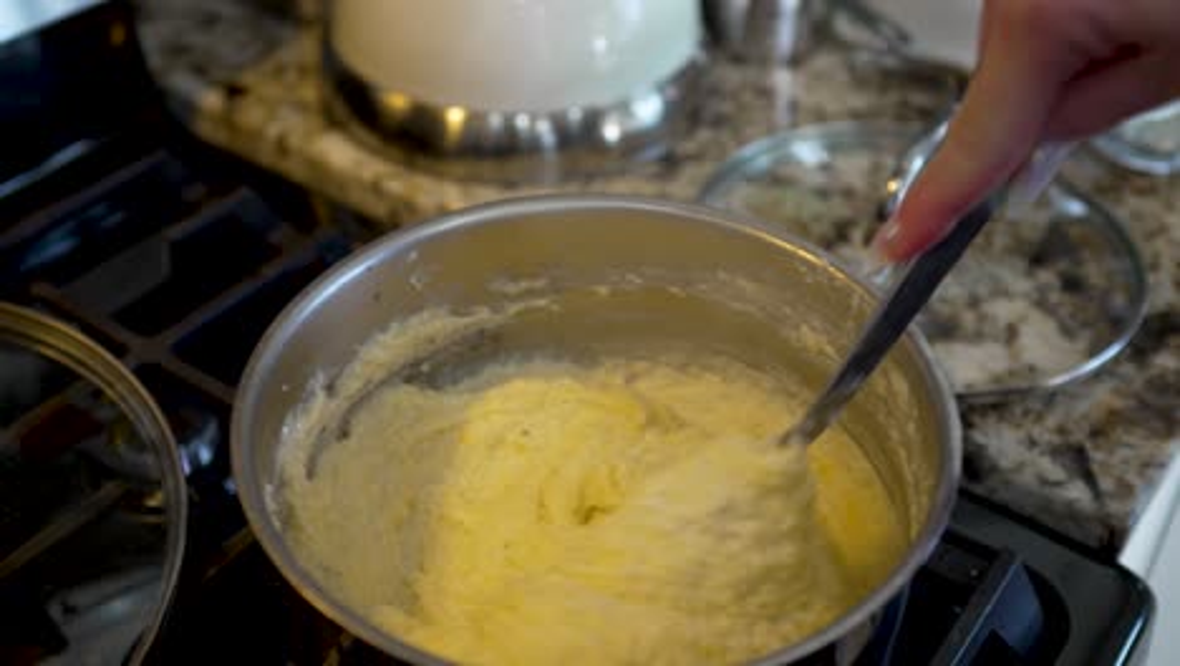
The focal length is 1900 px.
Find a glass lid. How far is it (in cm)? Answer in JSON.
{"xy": [994, 291], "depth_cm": 76.0}
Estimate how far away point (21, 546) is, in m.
0.632
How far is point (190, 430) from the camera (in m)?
0.667
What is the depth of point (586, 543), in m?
0.610
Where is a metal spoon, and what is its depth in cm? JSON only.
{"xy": [891, 321], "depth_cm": 58.7}
